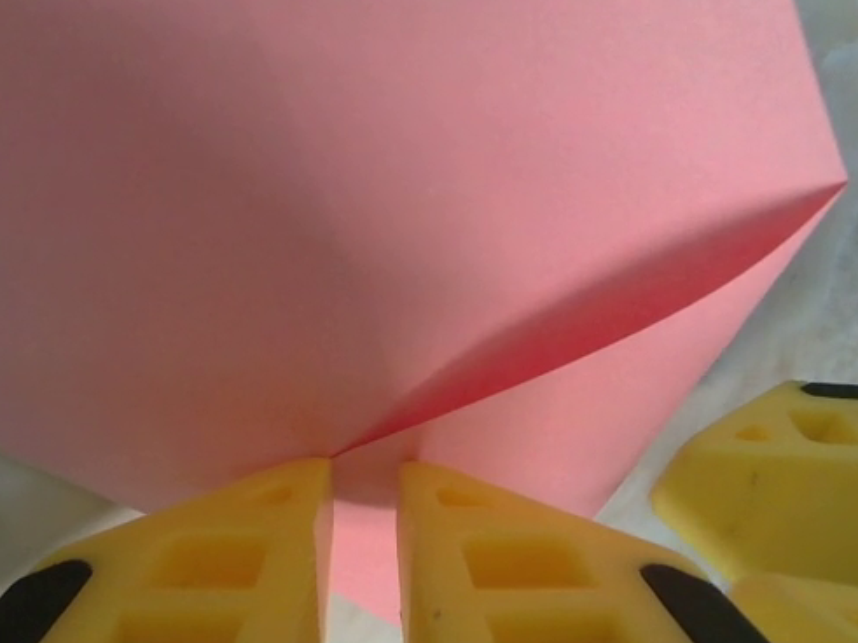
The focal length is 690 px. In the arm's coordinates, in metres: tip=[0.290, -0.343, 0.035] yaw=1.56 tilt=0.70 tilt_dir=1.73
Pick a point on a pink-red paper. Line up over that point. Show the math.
Pink-red paper: pixel (254, 140)
Where the gripper would land: (299, 437)
Error right in the image ≈ -0.002 m
Error up in the image ≈ 0.046 m
Image right, in the arm's axes = (cos(yaw), sin(yaw)) = (cos(1.56), sin(1.56)) = (0.011, 1.000)
Image up, in the arm's axes = (-sin(yaw), cos(yaw)) = (-1.000, 0.011)
Move = error right · image right + error up · image up = -0.002 · (0.011, 1.000) + 0.046 · (-1.000, 0.011) = (-0.046, -0.001) m
New position = tip + move = (0.290, -0.343) + (-0.046, -0.001) = (0.244, -0.344) m
Distance to move = √((-0.046)² + (-0.001)²) = 0.046 m
Lined up before moving (within 0.02 m)? 0.046 ≥ 0.02, so no
